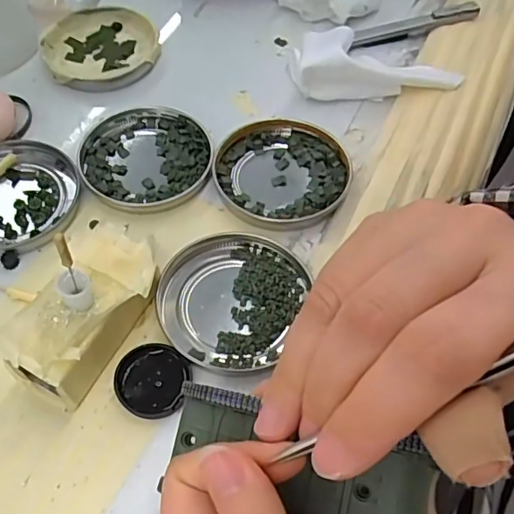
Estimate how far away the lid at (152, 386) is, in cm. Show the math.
Edges: (113, 379), (191, 379)
Actual span: about 3.7 cm
Span in pixels = 191 - 113 = 78 px
Focal length: about 520 px
Depth = focal length * actual span / span in pixels = 520 * 3.7 / 78 = 24.7 cm
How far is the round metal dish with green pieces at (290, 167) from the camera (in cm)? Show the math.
Edges: (213, 174), (351, 174)
Actual span: about 8.2 cm
Span in pixels = 351 - 213 = 138 px
Depth = focal length * actual span / span in pixels = 520 * 8.2 / 138 = 30.9 cm
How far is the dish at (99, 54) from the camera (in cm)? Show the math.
Edges: (39, 50), (160, 50)
Actual span: about 8.5 cm
Span in pixels = 160 - 39 = 121 px
Depth = focal length * actual span / span in pixels = 520 * 8.5 / 121 = 36.5 cm
